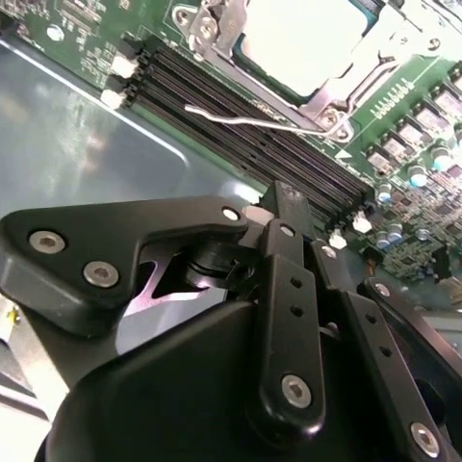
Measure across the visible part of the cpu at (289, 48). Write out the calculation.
Real size ≈ 4.8 cm
Edge pixels: (242, 48), (352, 48)
Size in pixels = 352 - 242 = 110 px
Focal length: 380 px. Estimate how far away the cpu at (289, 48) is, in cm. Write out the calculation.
Depth = focal length * real size / size in pixels = 380 * 4.8 / 110 = 16.6 cm
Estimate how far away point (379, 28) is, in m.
0.15
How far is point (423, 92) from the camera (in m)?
0.17
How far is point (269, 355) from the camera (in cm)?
6.8
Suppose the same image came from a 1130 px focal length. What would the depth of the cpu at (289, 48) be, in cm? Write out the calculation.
Depth = focal length * real size / size in pixels = 1130 * 4.8 / 110 = 49.3 cm
